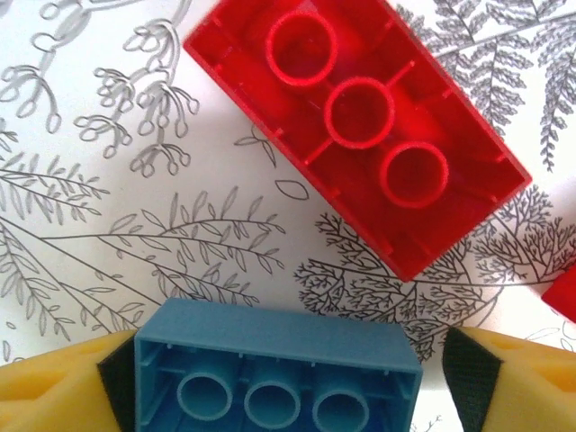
distance from camera to the blue brick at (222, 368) (centimetres)? Just the number.
Answer:
8.3
Align with the blue brick: left or right?
Answer:
left
